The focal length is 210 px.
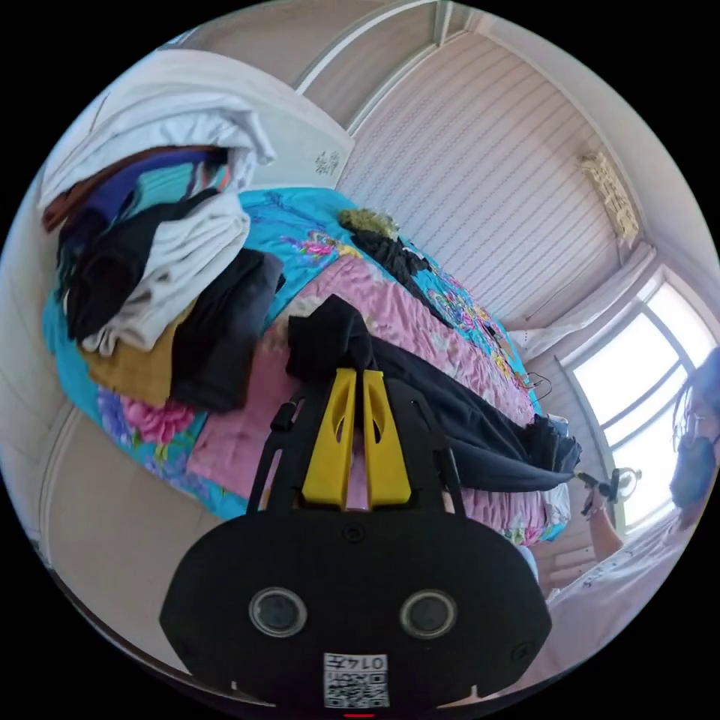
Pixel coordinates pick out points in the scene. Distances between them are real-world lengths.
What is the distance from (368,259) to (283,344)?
0.760m

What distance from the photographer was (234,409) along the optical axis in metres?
0.287

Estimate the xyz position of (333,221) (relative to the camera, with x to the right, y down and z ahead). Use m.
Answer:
(-0.179, -0.855, 1.063)

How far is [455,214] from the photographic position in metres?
1.627

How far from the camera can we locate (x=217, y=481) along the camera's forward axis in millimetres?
247

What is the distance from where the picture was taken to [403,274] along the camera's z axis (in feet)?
3.555

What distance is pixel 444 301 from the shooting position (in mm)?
1320

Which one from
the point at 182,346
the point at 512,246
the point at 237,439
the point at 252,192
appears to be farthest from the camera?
the point at 512,246

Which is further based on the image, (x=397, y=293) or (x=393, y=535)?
(x=397, y=293)

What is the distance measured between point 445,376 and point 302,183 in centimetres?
147.8

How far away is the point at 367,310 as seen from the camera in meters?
0.678

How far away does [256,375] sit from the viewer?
35.0 cm

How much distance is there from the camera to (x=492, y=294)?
2127 mm

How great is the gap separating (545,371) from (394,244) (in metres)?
2.430

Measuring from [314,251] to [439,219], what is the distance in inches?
66.32

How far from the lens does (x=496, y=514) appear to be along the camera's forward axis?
496 millimetres

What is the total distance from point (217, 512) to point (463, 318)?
1.596 m

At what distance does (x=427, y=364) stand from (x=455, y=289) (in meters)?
1.485

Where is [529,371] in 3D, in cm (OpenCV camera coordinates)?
(219.6, 6.1, 228.1)

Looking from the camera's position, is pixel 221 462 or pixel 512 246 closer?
pixel 221 462

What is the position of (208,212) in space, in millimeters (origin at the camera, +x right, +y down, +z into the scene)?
(-252, -251, 229)

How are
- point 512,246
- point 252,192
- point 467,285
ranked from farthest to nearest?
point 467,285 > point 512,246 > point 252,192

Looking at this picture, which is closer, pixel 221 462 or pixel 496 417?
pixel 221 462
